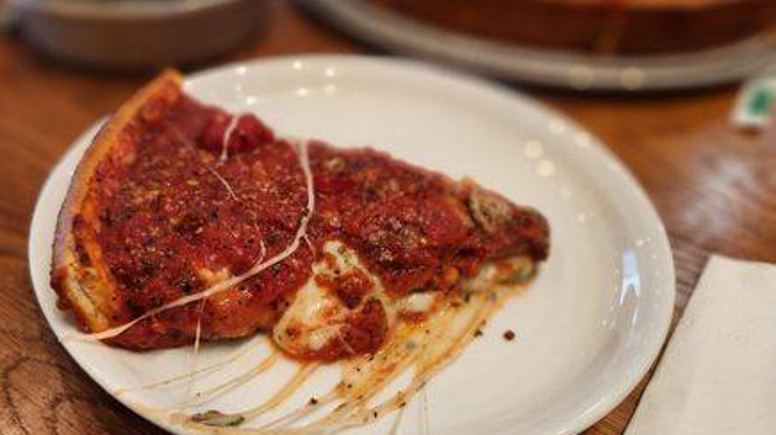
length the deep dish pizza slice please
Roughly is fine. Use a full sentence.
At its longest, the deep dish pizza slice measures roughly 17cm.
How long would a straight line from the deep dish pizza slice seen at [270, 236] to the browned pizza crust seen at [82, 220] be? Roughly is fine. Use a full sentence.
A string stretched from the deep dish pizza slice seen at [270, 236] to the browned pizza crust seen at [82, 220] would measure 6cm.
